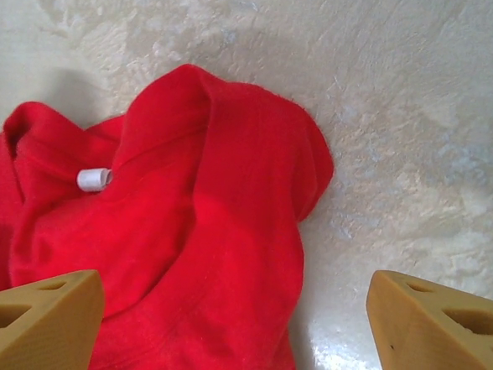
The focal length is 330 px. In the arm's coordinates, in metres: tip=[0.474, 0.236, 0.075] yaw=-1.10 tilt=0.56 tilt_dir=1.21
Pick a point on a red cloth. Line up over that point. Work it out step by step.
Red cloth: pixel (220, 164)
Spot straight below the gripper: (286, 235)
Error right in the image: about -0.016 m
Error up in the image: about 0.033 m
Image right, in the arm's axes = (cos(yaw), sin(yaw)) = (cos(-1.10), sin(-1.10)) = (0.454, -0.891)
Image up, in the arm's axes = (-sin(yaw), cos(yaw)) = (0.891, 0.454)
Move = error right * image right + error up * image up = -0.016 * (0.454, -0.891) + 0.033 * (0.891, 0.454) = (0.022, 0.029) m
Goal = tip + move = (0.474, 0.236) + (0.022, 0.029) = (0.496, 0.265) m
Length of the move = sqrt(0.022^2 + 0.029^2) = 0.036 m
Lined up before moving (within 0.02 m)? 0.036 >= 0.02, so no
